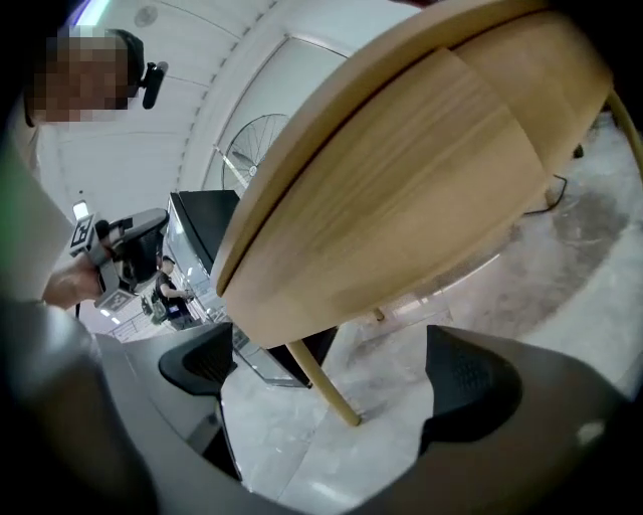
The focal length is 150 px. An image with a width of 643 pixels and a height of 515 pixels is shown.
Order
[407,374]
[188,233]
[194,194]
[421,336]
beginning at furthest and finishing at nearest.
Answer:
[194,194], [188,233], [421,336], [407,374]

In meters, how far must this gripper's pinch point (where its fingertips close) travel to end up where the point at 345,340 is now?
0.69

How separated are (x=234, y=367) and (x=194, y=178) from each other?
2814 mm

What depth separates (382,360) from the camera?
1.382 feet

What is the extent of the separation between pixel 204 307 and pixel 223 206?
547 mm

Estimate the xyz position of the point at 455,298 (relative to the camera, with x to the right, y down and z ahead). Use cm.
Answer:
(45.9, 15.9, 42.4)

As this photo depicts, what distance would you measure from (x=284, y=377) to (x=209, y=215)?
0.80 meters

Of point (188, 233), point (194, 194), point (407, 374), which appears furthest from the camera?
point (194, 194)

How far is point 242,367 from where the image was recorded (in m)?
1.27

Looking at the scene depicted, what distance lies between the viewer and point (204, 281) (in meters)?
0.53

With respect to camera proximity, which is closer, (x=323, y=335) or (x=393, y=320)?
(x=393, y=320)

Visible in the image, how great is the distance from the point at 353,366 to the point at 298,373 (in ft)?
0.68

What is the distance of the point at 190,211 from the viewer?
0.54m

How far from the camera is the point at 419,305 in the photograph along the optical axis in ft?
1.76

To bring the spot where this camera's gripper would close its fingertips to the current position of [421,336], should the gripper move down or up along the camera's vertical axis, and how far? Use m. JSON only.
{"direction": "down", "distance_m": 0.212}

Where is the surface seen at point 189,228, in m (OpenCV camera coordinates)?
(-0.565, -0.101, 0.505)

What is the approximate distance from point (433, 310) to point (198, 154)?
2.98m

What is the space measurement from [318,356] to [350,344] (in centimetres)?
15.3

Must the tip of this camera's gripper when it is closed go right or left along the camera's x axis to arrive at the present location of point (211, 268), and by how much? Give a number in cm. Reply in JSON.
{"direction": "left", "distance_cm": 43.5}

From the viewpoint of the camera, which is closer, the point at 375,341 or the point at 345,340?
the point at 375,341

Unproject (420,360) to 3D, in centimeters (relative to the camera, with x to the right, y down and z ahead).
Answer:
(26.2, 29.5, 32.4)

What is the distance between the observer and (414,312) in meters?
0.53

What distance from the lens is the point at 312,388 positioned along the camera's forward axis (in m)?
0.46

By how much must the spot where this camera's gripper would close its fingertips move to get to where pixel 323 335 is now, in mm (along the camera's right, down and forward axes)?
(-2, 358, 595)

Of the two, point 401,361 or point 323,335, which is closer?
point 401,361

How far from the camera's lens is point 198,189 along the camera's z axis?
2.02 meters

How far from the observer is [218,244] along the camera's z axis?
57.4 centimetres
